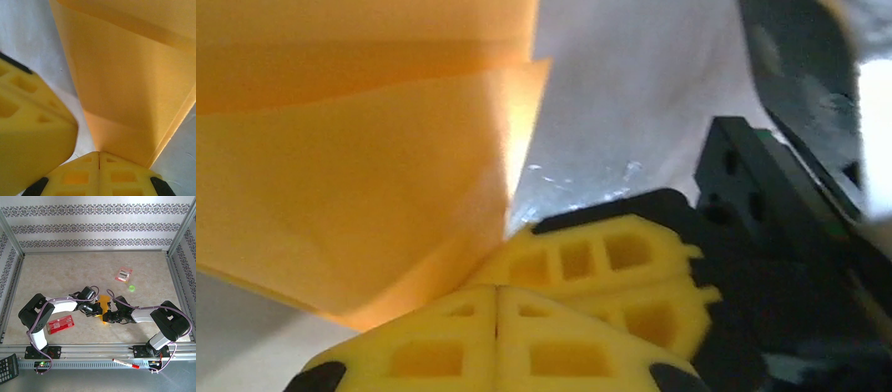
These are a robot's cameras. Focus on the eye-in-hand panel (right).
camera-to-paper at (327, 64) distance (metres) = 0.079
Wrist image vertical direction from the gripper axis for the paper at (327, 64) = up
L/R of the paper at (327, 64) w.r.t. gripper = left
